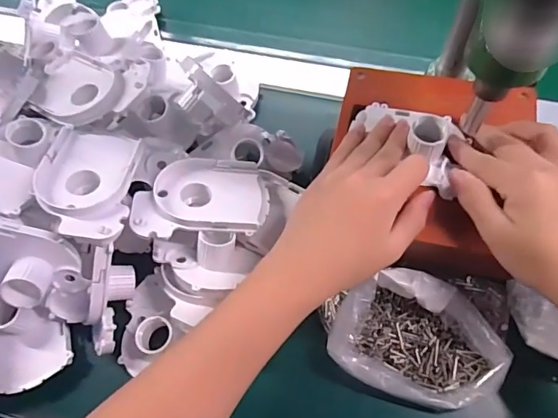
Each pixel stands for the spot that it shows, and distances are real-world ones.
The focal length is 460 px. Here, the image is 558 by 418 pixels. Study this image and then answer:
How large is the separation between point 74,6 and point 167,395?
407 millimetres

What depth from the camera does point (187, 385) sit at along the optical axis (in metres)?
0.277

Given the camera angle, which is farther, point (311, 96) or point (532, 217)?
point (311, 96)

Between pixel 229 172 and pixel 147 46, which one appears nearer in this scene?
pixel 229 172

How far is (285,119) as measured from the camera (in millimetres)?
491

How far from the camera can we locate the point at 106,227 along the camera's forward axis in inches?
12.67

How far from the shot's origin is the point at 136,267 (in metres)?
0.370

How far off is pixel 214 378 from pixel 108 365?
0.124m

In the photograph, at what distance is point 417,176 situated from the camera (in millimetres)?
300

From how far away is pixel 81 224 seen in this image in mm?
324

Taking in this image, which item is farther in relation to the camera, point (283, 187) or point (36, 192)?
point (283, 187)

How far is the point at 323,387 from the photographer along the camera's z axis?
1.126 ft

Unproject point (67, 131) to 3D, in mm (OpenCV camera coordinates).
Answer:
(-166, -61, 368)

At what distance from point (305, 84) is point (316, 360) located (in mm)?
284

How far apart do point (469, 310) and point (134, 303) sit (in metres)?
0.257

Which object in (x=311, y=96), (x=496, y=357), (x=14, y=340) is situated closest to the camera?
(x=496, y=357)

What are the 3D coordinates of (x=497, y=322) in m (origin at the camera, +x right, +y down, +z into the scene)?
(0.164, 0.086, 0.341)

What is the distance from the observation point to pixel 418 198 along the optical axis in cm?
31.6

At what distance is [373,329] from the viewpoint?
1.152ft

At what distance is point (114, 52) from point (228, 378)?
0.310 m

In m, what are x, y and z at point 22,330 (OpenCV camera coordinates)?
(-0.201, 0.095, 0.368)

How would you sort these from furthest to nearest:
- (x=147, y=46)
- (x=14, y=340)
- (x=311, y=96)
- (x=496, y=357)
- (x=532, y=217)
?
(x=311, y=96)
(x=147, y=46)
(x=14, y=340)
(x=496, y=357)
(x=532, y=217)

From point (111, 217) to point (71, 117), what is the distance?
0.311 feet
